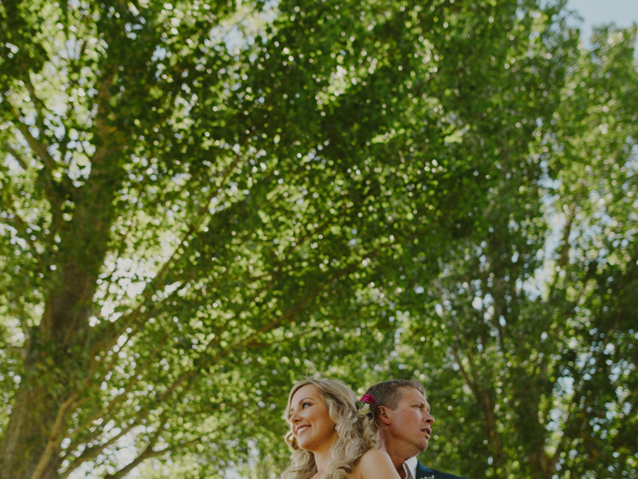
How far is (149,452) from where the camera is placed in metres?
9.58

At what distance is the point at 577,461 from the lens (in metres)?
12.6

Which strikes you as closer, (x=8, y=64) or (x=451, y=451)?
(x=8, y=64)

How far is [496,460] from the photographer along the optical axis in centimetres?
1256

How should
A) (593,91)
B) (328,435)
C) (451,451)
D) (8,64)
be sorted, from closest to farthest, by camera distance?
(328,435), (8,64), (451,451), (593,91)

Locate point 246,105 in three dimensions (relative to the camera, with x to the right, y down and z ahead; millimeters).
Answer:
(-951, -1762, 8220)

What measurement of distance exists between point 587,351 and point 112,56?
11.2 metres

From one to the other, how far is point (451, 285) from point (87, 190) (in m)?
8.69

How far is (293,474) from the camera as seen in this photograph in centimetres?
346

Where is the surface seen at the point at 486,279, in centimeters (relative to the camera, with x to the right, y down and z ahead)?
(383, 91, 1381)

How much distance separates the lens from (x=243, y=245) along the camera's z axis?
8.86 m

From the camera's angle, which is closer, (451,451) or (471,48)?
(471,48)

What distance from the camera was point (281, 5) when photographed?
326 inches

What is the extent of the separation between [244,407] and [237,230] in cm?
317

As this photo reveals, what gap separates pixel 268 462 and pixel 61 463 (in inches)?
332

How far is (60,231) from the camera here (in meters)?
7.69

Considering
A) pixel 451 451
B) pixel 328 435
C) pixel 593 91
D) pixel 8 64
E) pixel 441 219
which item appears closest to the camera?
pixel 328 435

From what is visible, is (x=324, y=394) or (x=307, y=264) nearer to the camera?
(x=324, y=394)

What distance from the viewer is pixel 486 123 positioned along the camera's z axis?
10.7 metres

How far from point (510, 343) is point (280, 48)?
27.9 ft

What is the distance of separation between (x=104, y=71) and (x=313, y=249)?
12.0ft

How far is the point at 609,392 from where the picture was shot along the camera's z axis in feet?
41.2

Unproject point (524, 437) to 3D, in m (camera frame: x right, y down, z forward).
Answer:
(4.27, 4.10, 12.36)
